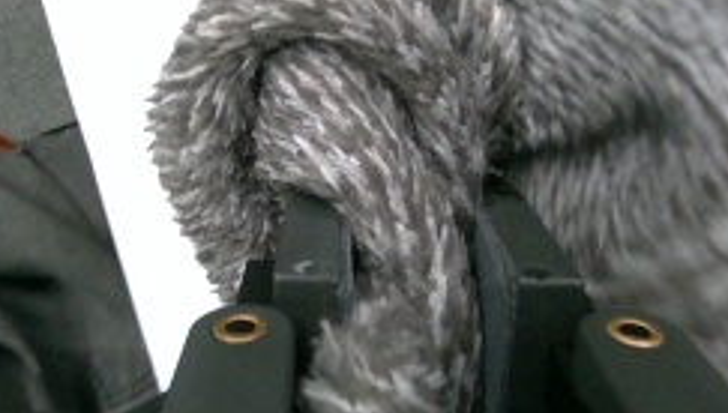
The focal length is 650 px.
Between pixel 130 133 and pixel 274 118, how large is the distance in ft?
0.471

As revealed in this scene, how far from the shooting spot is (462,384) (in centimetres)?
8.2

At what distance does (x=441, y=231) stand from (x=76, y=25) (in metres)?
0.212

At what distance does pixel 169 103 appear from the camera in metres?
0.095

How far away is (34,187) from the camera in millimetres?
316

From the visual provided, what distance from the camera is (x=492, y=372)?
81mm

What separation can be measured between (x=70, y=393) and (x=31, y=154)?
0.139 metres

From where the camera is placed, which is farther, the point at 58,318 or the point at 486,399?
the point at 58,318

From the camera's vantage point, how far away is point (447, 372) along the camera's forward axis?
0.261 feet

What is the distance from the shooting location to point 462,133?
3.59 inches

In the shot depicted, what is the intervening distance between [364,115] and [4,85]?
4.012 ft

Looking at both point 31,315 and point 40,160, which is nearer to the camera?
point 31,315

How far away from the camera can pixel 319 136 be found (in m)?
0.088

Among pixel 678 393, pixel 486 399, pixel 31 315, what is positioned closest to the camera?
pixel 678 393

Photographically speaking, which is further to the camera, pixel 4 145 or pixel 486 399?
pixel 4 145

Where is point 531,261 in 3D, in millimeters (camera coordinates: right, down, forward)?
(19, 6, 77)

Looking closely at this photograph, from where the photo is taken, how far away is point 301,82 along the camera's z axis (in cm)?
9.0

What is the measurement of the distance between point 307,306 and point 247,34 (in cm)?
4.0

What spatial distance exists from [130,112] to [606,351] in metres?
0.194

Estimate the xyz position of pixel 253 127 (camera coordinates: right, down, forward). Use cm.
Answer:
(-1.6, -1.2, 9.5)

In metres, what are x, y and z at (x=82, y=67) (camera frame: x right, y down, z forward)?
(-0.104, -0.052, 0.233)

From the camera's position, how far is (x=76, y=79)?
23.1 cm

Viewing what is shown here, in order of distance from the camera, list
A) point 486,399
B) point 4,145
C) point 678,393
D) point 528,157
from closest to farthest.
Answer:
point 678,393
point 486,399
point 528,157
point 4,145
